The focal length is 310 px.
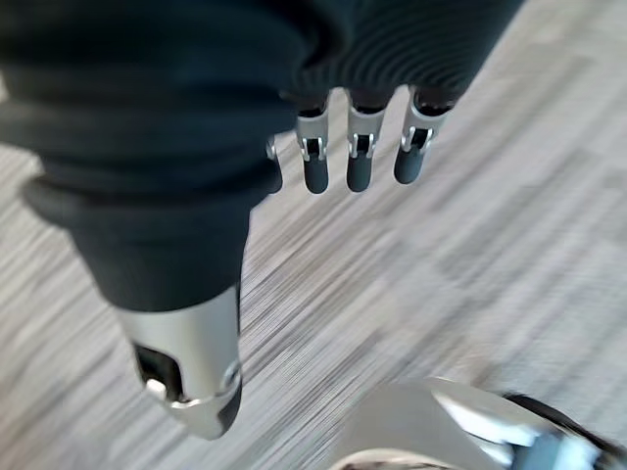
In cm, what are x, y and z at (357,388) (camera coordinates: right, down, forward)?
(10.5, 25.6, 57.8)

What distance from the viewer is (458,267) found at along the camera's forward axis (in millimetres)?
590

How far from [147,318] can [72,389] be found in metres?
0.92

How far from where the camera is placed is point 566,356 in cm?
50.6

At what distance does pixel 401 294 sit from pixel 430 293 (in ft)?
0.17

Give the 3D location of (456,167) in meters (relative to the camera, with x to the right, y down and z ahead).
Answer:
(0.325, -0.173, 0.651)

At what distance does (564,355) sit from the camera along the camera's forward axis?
1.666 feet

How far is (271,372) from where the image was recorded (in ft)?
2.07

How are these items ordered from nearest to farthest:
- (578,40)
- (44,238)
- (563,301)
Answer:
1. (563,301)
2. (578,40)
3. (44,238)

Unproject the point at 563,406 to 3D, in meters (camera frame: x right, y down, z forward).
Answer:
(0.414, 0.247, 0.487)

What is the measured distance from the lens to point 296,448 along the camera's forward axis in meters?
0.58

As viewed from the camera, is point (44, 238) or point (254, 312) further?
point (44, 238)

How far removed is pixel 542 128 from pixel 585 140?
0.08 m

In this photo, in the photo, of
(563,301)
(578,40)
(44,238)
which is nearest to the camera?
(563,301)

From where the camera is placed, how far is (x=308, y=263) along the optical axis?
67.7cm

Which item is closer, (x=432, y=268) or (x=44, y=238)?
(x=432, y=268)

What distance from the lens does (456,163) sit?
654mm

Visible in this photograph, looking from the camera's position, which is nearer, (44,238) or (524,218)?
(524,218)

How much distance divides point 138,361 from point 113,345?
832 mm

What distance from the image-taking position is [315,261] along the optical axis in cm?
67.3

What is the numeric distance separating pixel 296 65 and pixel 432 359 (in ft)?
1.98

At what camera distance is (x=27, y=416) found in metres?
0.76

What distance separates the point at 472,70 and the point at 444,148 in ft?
2.23
